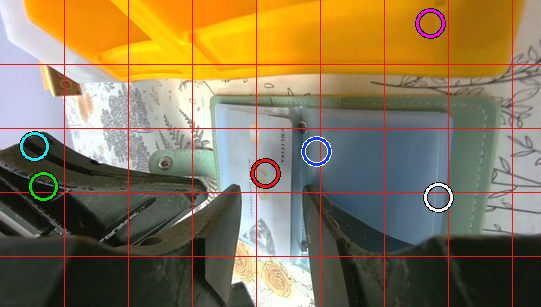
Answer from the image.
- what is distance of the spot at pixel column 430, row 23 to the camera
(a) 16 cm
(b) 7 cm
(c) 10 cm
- (b)
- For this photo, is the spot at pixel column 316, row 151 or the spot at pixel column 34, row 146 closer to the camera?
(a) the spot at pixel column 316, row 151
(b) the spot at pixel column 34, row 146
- (a)
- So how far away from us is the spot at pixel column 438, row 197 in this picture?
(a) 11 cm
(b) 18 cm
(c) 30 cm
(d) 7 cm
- (a)
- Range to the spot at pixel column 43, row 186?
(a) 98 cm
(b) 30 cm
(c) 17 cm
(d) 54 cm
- (c)
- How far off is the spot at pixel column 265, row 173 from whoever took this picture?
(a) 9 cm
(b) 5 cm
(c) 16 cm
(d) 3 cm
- (c)
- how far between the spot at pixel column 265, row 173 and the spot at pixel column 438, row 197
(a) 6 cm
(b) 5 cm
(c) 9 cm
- (c)
